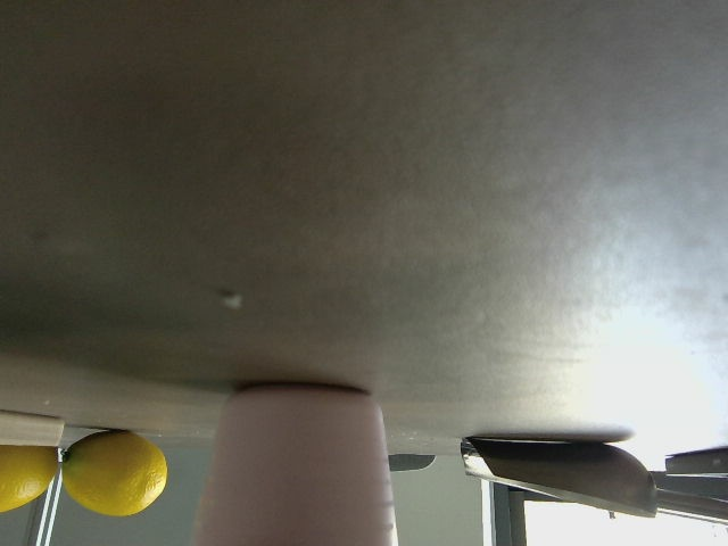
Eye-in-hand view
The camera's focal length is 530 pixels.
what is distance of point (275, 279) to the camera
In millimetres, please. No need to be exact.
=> 78 mm.
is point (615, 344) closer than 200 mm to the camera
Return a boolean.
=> True
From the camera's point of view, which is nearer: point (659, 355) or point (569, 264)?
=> Point (569, 264).
